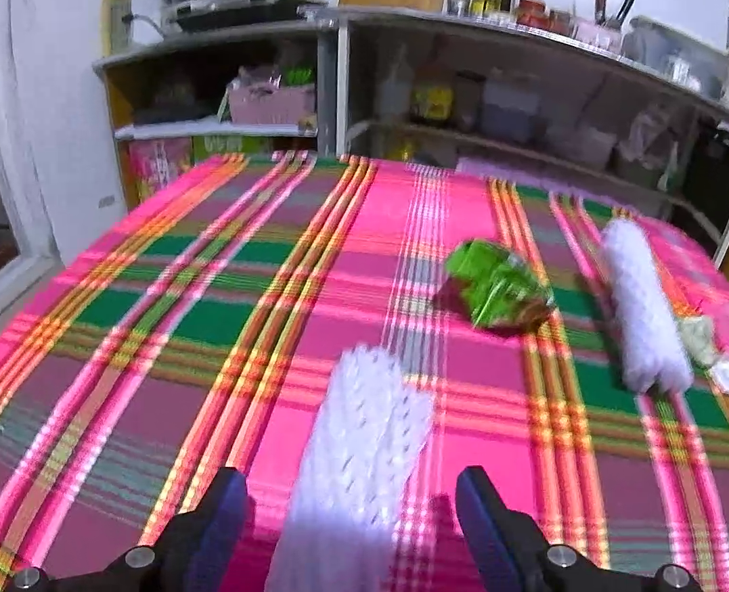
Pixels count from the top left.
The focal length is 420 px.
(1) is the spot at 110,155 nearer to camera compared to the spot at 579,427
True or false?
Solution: False.
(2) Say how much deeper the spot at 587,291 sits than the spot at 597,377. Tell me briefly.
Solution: 6.9 centimetres farther.
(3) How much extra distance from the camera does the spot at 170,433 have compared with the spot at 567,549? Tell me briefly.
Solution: The spot at 170,433 is farther by 8.3 centimetres.
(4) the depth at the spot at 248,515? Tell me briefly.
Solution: Roughly 12.6 centimetres from the viewpoint.
